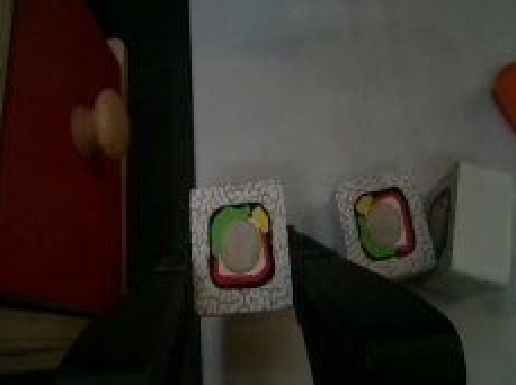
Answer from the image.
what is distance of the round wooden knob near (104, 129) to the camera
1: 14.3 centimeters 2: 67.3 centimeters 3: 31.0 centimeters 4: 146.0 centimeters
1
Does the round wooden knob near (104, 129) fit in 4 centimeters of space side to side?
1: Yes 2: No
1
